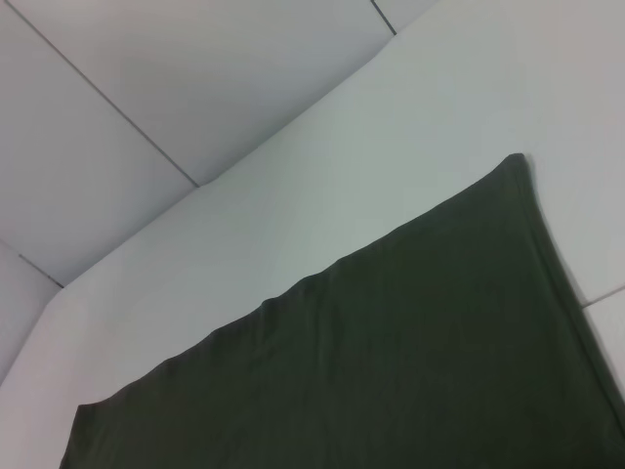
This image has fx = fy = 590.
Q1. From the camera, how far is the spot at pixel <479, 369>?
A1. 32.9 cm

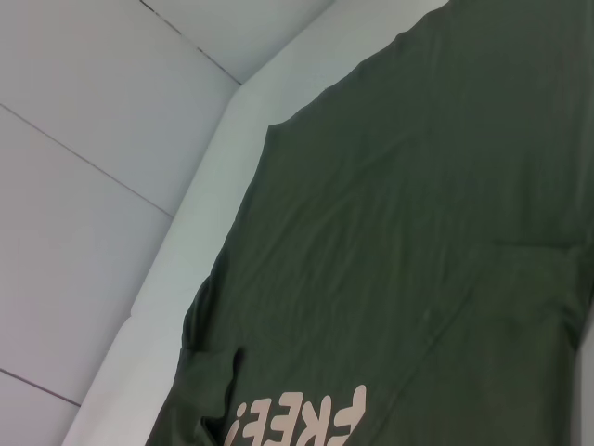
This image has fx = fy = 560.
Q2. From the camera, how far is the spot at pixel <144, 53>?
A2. 118.3 cm

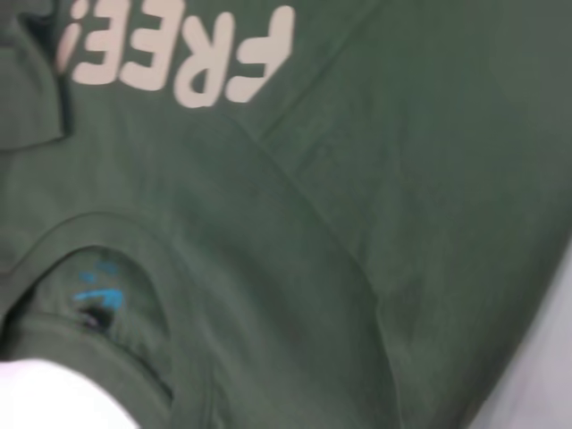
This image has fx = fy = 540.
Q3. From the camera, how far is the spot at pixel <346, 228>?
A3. 23.5 cm

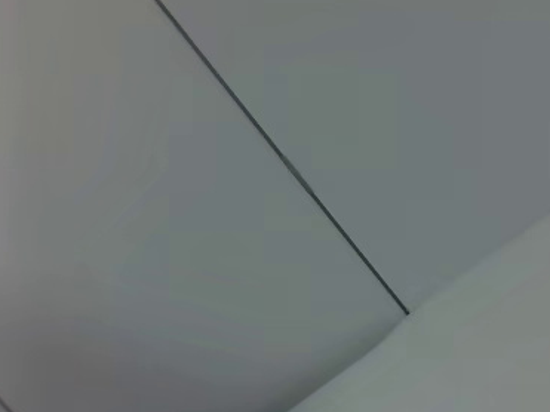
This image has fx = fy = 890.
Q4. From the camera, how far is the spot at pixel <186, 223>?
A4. 85.7 cm

